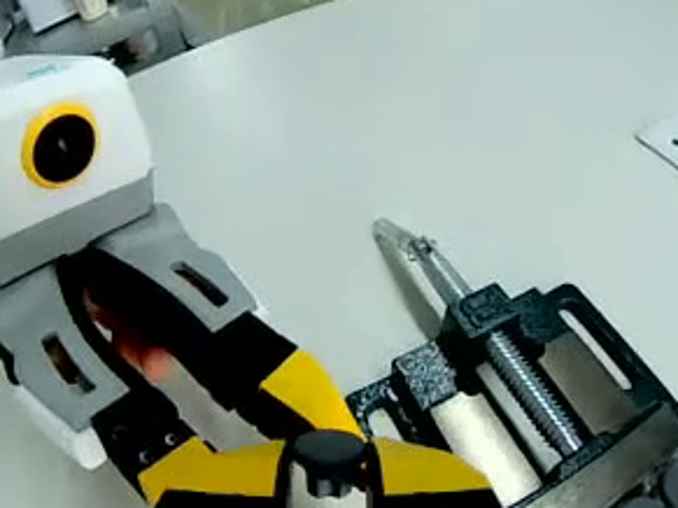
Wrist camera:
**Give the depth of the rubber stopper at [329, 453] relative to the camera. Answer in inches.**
5 inches

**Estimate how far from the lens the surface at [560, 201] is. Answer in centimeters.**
30 centimeters

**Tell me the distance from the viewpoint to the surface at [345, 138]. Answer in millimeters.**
379 millimeters

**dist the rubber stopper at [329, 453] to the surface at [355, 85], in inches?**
15 inches

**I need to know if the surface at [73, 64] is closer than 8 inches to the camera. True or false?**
true

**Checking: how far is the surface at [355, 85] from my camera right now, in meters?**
0.43 meters

